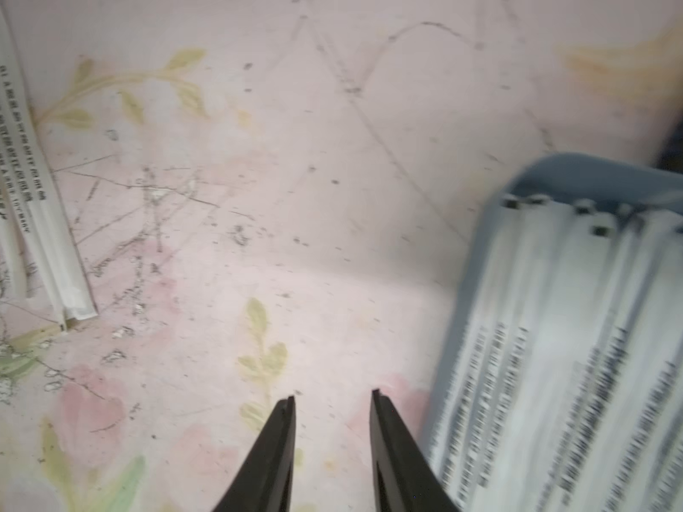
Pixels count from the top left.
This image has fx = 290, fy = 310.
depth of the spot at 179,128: 0.184 m
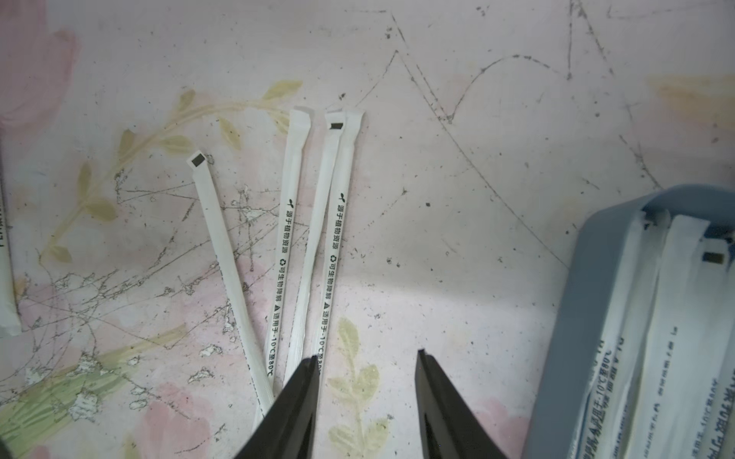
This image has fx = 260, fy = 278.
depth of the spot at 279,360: 0.178 m
